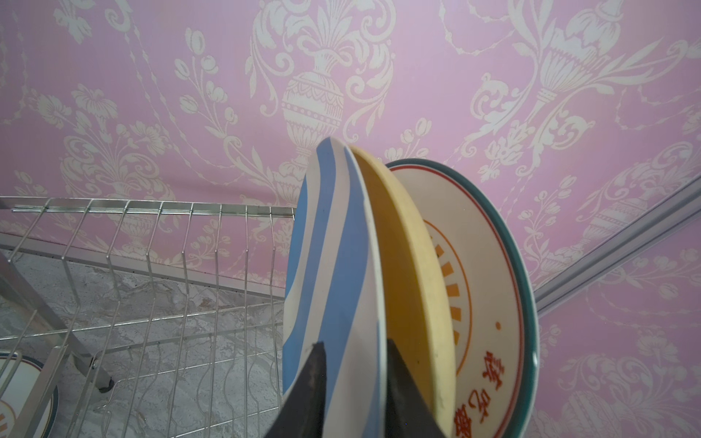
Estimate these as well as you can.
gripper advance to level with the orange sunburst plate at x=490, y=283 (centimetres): 3.8
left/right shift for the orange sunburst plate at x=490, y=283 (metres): 0.072 right
